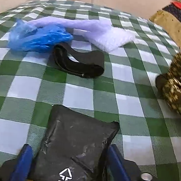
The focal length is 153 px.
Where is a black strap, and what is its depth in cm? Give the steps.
Location: (80, 63)
Opposite edges: (51, 54), (104, 67)
Size in pixels = sqrt((104 - 51)**2 + (67 - 54)**2) = 55 px
Physical size ~ 6.5 cm
Distance from the camera = focal length * physical size / size in pixels = 153 * 6.5 / 55 = 18.1 cm
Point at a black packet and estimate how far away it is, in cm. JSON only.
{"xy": [77, 152], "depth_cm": 11.8}
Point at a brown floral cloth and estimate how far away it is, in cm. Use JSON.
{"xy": [173, 85], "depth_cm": 14.7}
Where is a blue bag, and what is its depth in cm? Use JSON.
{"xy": [35, 37], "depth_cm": 18.1}
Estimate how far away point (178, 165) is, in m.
0.120
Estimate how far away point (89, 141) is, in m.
0.125
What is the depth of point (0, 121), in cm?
13.3
